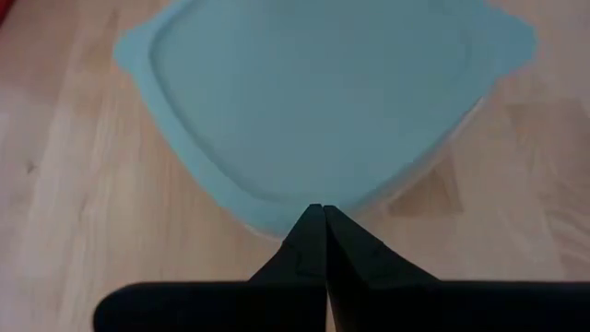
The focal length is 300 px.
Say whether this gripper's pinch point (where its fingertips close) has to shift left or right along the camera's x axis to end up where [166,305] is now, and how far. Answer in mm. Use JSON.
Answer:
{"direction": "left", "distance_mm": 26}

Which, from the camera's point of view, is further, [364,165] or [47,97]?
[47,97]

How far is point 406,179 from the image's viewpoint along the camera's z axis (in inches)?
7.29

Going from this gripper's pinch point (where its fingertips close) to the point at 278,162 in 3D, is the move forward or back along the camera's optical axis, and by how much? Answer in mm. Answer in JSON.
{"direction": "forward", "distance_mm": 74}

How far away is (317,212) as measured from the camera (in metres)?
0.099

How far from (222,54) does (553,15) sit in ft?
0.792

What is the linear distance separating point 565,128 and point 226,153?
8.45 inches

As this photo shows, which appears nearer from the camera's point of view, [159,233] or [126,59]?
[159,233]

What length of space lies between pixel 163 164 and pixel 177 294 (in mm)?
201

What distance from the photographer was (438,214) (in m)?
0.180

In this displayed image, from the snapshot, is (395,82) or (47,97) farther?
(47,97)

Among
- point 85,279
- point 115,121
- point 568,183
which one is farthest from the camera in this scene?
point 115,121

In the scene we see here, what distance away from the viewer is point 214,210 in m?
0.200

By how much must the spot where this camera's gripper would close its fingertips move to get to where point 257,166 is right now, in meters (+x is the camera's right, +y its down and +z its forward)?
(-0.034, -0.021, 0.073)

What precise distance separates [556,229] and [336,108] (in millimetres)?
146

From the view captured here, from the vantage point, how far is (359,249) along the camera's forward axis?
0.072m

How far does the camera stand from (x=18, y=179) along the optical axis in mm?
231

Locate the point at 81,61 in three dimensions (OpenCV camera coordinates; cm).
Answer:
(-19.4, -9.7, 26.5)

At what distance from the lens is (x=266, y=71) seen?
0.206 m

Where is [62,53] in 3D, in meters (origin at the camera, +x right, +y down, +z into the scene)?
(-0.216, -0.106, 0.272)

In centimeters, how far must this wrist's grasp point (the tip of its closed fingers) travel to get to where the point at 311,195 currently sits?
6.5

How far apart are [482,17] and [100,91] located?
0.303 m

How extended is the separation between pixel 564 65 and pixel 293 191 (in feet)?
0.669

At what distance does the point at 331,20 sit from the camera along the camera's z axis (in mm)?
216

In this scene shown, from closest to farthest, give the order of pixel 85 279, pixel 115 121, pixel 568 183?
pixel 568 183, pixel 85 279, pixel 115 121

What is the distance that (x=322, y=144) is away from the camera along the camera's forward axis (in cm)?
18.7

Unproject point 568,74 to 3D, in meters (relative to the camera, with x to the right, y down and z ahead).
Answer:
(0.183, -0.064, 0.199)
